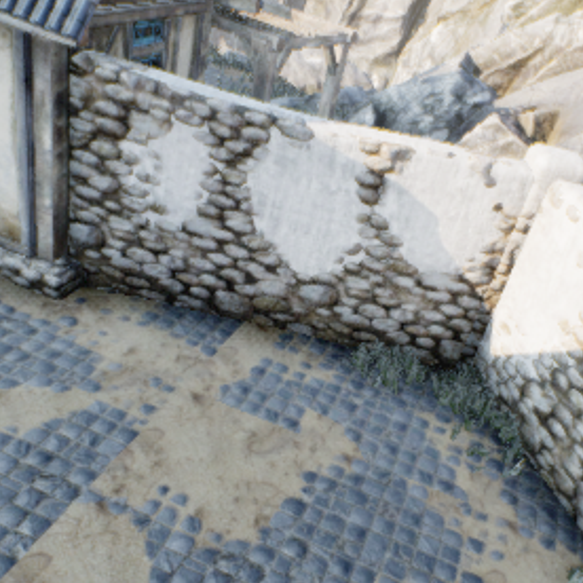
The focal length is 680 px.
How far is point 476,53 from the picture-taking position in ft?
67.8

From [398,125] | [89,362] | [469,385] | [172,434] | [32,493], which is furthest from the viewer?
[398,125]

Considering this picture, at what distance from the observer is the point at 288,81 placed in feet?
73.0

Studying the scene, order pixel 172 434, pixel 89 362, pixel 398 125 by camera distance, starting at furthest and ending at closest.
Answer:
pixel 398 125, pixel 89 362, pixel 172 434

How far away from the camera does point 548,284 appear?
27.4ft

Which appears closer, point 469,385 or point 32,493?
point 32,493

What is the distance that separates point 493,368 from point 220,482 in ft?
14.2

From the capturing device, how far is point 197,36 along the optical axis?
37.1ft

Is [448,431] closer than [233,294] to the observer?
Yes

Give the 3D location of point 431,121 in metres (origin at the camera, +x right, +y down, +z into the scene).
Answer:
(3.62, -4.18, 17.85)

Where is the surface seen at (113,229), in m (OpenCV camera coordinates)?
(-2.38, -0.76, 9.42)

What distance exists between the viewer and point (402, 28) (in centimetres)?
3489

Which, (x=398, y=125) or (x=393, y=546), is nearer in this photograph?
(x=393, y=546)

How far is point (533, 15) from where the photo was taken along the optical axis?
20.2 metres

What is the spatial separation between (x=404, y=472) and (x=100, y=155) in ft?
17.9

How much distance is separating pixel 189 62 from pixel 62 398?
609 cm

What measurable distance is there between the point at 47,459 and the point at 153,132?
4.18 m

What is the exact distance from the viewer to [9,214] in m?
9.33

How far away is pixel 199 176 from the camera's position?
896cm

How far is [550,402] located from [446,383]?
1.67m

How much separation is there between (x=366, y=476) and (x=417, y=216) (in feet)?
11.3

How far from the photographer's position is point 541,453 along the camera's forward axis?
322 inches

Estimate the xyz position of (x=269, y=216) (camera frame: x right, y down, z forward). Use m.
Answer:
(-0.27, -0.92, 9.14)
